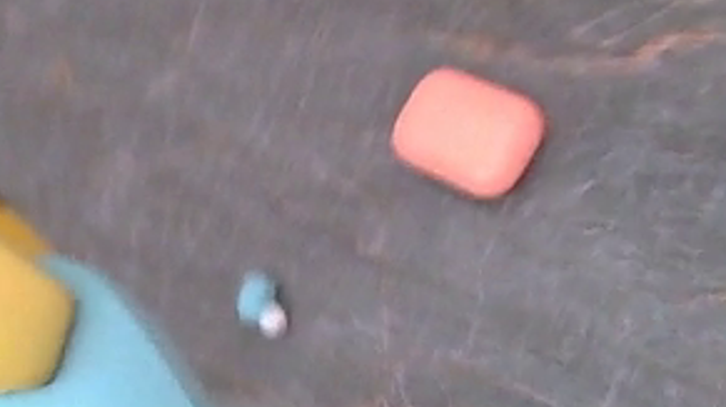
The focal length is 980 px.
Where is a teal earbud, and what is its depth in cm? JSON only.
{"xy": [263, 305], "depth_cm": 42.2}
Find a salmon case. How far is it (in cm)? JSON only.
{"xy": [470, 128], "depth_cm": 39.9}
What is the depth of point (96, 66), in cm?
53.8
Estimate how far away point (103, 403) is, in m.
0.145
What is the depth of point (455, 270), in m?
0.401
